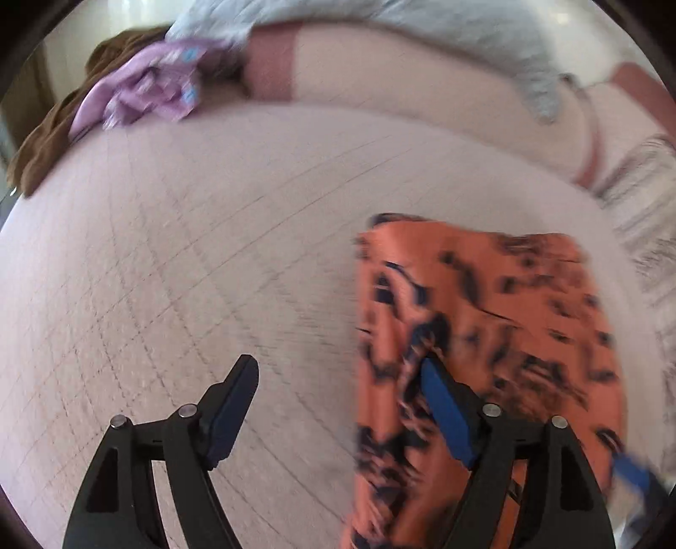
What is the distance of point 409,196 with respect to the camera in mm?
201

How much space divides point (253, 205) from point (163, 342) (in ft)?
0.374

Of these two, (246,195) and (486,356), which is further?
(246,195)

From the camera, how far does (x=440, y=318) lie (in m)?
0.120

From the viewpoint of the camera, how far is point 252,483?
101 mm

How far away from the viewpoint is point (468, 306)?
0.126 m

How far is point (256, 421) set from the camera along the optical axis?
4.64 inches

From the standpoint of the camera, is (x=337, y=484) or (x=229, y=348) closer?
(x=337, y=484)

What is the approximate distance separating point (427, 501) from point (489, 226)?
0.707ft

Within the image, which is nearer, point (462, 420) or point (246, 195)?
point (462, 420)

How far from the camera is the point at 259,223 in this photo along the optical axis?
172 millimetres

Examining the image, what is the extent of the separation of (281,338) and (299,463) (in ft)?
0.228

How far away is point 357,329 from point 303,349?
0.107 ft

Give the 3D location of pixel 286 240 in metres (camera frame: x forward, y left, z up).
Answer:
(0.168, 0.033, 0.030)

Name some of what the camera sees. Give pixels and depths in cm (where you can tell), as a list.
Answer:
- orange garment (486,321): 12.2 cm
- bed (211,253): 15.8 cm
- crumpled lilac garment (143,93)

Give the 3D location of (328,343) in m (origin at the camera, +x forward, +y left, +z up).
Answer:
(0.141, 0.004, -0.031)

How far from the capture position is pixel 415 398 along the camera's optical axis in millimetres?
108

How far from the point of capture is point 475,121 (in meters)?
0.319
